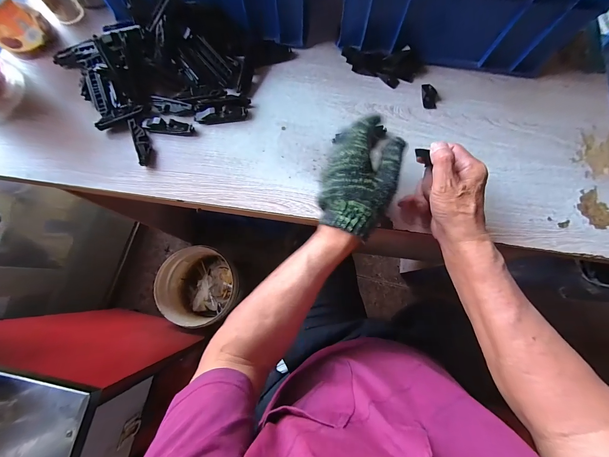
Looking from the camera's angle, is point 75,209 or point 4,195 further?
point 75,209

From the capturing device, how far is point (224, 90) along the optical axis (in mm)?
404

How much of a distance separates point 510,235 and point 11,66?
0.812 m

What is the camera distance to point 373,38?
0.402 meters

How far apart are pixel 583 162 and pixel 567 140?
0.039 metres

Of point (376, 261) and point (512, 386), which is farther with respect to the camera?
point (376, 261)

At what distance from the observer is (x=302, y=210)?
0.379m

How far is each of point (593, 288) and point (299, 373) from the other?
0.461 m

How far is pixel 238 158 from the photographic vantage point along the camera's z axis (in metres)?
0.395

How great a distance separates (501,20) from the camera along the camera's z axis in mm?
357

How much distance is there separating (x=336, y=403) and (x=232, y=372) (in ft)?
0.396

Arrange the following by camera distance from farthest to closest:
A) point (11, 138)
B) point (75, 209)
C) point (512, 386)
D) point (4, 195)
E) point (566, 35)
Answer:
1. point (75, 209)
2. point (4, 195)
3. point (11, 138)
4. point (566, 35)
5. point (512, 386)

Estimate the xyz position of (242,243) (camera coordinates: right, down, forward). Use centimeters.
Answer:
(-30.8, 7.3, 128.1)

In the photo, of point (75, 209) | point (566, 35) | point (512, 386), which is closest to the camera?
point (512, 386)

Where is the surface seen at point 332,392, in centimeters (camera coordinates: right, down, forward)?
(3.3, 19.4, 30.5)

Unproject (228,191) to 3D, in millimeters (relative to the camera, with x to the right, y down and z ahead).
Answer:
(-112, -54, 382)

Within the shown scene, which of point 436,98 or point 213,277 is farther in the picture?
point 213,277

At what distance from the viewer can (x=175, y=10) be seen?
14.79 inches

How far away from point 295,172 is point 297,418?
301 mm

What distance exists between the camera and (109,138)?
406mm

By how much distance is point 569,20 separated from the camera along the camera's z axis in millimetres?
339

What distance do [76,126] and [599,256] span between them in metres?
0.867

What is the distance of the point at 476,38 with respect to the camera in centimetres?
38.5
